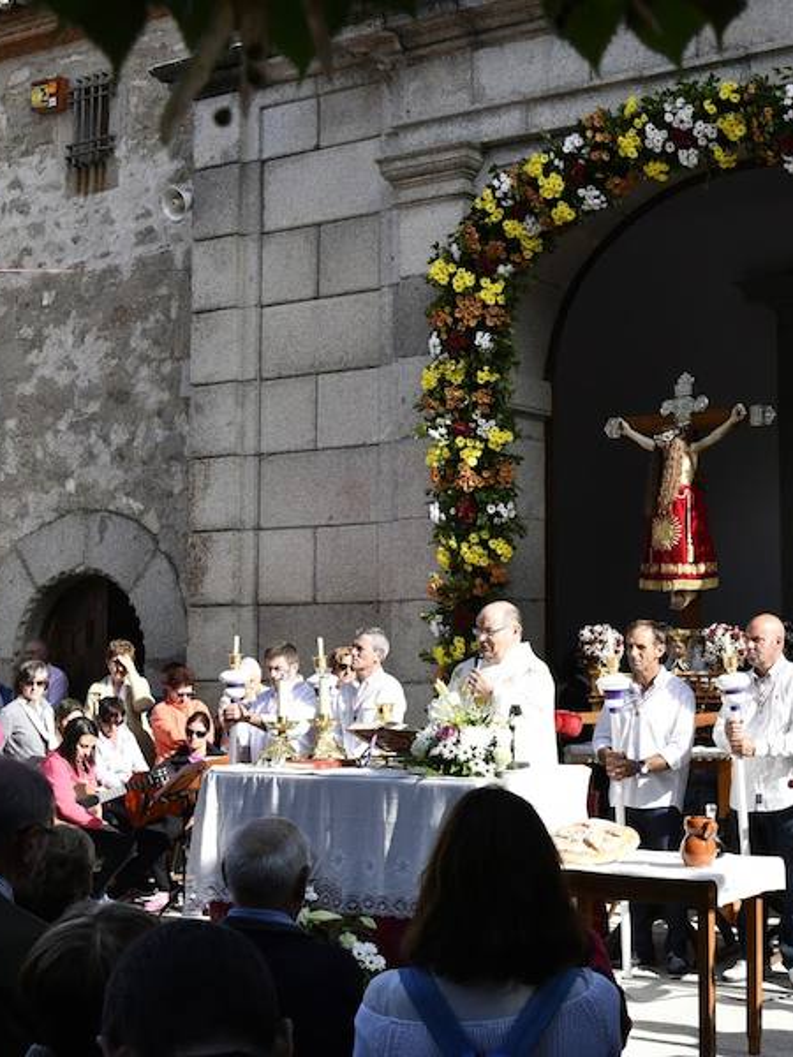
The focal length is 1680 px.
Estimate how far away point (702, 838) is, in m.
6.781
